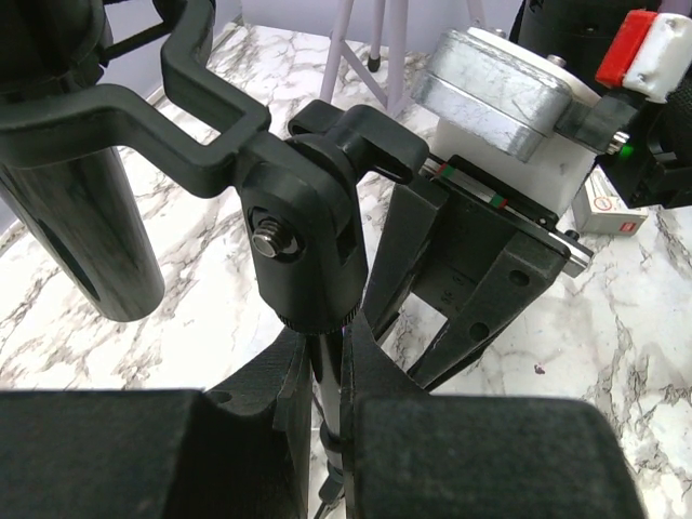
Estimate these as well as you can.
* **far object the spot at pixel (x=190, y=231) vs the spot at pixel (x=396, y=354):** the spot at pixel (x=190, y=231)
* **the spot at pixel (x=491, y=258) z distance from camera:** 18.3 centimetres
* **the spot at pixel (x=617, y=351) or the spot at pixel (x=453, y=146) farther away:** the spot at pixel (x=617, y=351)
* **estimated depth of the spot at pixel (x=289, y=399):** 7.3 centimetres
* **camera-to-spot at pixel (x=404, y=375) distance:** 8.8 centimetres
